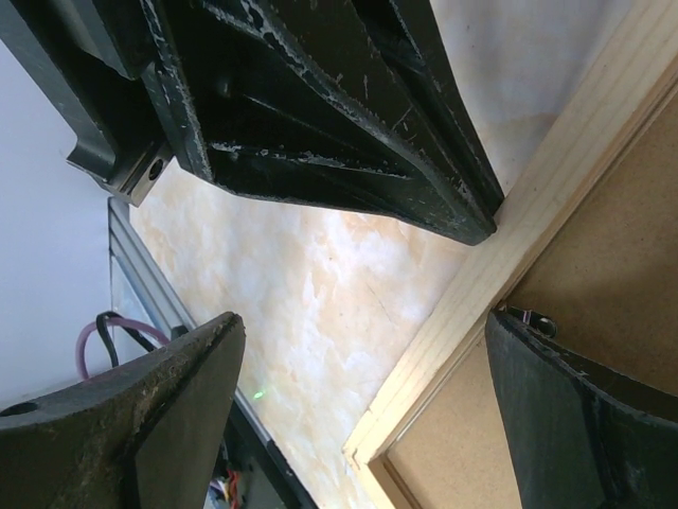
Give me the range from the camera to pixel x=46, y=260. ~548 millimetres
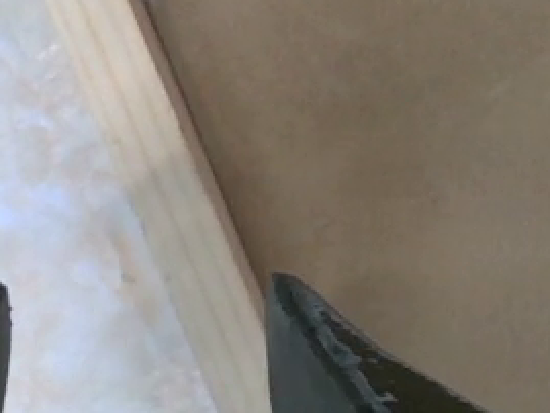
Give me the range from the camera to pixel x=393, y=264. ~179 millimetres
